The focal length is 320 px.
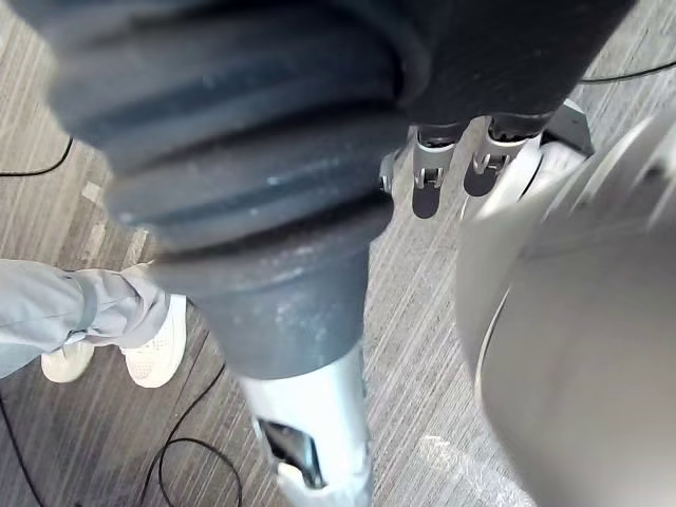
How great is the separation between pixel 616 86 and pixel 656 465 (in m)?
0.61

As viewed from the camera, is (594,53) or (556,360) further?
(556,360)

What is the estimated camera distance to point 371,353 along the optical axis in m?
0.61

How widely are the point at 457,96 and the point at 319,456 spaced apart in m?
0.10

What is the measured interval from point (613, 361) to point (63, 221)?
978mm

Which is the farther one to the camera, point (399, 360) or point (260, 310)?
point (399, 360)

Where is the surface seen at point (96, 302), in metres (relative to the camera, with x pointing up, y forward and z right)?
(-0.060, 0.530, -0.387)

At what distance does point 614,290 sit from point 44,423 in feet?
3.67

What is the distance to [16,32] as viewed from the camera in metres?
0.76

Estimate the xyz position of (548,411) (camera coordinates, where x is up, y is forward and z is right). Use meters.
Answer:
(-0.057, 0.126, 0.086)

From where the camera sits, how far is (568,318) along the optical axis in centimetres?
12.7

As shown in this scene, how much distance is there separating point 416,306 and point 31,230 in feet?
3.02

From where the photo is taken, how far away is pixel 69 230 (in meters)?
0.75

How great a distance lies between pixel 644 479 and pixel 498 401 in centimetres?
6.9

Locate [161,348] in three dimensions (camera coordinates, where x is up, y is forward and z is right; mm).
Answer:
(-176, 686, -363)

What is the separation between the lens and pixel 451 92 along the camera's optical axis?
7.8 centimetres

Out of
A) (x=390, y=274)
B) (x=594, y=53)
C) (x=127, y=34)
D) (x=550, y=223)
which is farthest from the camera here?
(x=390, y=274)

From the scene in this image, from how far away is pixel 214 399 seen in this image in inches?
27.15

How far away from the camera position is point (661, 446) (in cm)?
9.0

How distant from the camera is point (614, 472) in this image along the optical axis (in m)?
0.10

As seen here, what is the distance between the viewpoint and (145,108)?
0.155 feet

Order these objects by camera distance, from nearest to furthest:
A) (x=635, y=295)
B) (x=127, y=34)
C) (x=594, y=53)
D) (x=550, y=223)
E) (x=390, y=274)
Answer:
(x=127, y=34) → (x=594, y=53) → (x=635, y=295) → (x=550, y=223) → (x=390, y=274)
